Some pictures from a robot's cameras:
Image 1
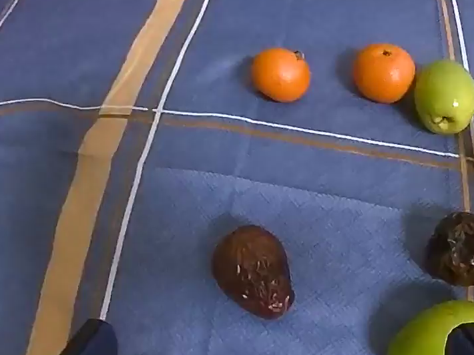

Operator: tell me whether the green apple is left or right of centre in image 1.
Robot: right
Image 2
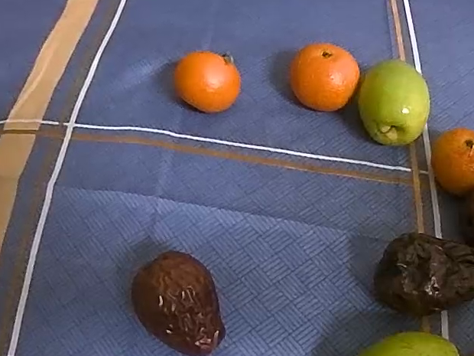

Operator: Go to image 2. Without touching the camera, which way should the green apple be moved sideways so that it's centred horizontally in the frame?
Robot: left
